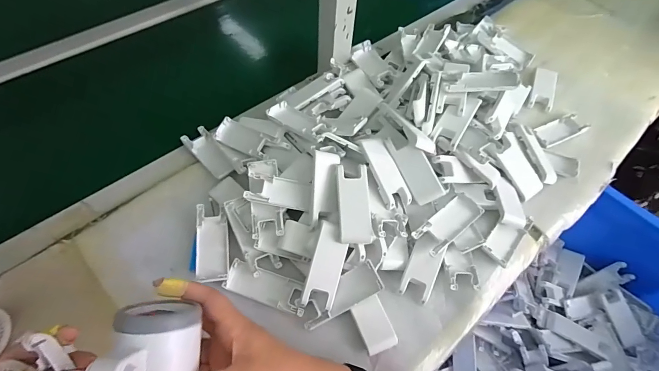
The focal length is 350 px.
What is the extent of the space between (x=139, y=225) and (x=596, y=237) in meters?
0.779

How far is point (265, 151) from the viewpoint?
1.666 feet

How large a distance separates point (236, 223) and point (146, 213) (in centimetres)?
12.6

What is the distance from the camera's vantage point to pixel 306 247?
1.409 feet

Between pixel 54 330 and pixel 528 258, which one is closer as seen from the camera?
pixel 54 330

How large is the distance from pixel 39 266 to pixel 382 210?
0.420 metres

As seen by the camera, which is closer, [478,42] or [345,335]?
[345,335]

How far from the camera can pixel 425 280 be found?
1.442 ft

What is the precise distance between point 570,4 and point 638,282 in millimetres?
572

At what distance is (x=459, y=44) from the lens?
0.630 m

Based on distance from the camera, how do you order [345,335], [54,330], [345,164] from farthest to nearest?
1. [345,164]
2. [345,335]
3. [54,330]

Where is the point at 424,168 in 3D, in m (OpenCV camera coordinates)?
(0.125, -0.023, 0.466)

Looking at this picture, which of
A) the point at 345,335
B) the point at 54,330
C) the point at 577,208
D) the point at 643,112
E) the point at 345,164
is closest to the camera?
the point at 54,330

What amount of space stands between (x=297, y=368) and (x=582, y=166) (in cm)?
53.7

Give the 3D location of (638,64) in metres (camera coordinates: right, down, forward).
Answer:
(0.582, -0.228, 0.663)

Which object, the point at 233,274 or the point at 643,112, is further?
the point at 643,112

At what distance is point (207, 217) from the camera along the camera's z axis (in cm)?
45.9

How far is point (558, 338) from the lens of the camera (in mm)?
606

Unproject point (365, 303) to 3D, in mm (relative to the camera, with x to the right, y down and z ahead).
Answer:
(43, 141, 421)

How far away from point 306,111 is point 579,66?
53.0 cm

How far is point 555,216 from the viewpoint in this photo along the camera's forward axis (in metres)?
0.516

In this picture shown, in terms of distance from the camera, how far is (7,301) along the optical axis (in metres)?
0.402

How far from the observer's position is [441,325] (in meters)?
0.432
